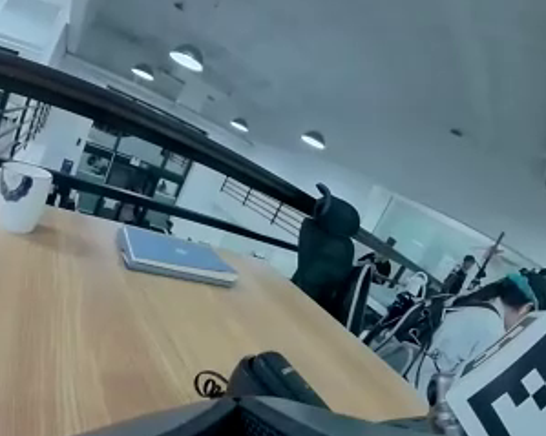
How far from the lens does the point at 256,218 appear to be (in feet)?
20.824

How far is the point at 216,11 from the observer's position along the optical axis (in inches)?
140.72

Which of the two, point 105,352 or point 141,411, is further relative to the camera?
point 105,352

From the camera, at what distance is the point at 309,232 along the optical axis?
98.2cm

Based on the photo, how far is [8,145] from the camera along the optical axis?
1757 millimetres

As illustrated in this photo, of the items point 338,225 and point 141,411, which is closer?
point 141,411

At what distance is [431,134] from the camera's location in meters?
4.432

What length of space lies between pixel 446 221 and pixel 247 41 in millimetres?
4820

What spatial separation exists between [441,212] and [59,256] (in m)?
6.302

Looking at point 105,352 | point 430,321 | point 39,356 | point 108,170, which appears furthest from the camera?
point 108,170

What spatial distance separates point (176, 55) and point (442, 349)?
431.1 centimetres

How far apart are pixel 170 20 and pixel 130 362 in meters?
5.258

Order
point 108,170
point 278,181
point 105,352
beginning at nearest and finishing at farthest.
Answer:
1. point 105,352
2. point 278,181
3. point 108,170

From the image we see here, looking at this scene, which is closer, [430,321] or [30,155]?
[430,321]

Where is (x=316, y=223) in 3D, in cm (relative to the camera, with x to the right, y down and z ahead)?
(16.3, 1.8, 103.8)

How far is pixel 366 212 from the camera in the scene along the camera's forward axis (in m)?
6.027

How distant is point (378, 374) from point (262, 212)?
19.384 ft

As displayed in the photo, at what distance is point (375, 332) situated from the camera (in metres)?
1.103

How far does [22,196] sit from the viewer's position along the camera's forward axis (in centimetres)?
29.4

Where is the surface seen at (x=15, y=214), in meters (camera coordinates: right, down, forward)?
(-0.361, -0.021, 0.296)

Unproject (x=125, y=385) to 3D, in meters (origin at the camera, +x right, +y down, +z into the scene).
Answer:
(-0.129, 0.146, 0.191)

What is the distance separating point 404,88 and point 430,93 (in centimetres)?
36.4

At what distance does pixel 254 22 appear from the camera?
3.648m
